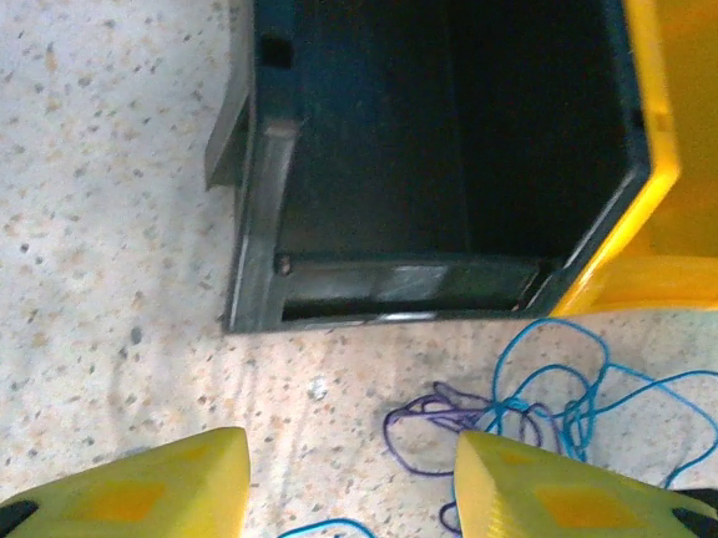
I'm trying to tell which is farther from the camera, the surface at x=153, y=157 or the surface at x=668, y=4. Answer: the surface at x=668, y=4
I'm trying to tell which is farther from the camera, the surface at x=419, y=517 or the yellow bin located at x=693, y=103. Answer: the yellow bin located at x=693, y=103
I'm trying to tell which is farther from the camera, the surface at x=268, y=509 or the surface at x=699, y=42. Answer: the surface at x=699, y=42
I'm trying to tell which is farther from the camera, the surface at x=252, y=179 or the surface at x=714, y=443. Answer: the surface at x=714, y=443
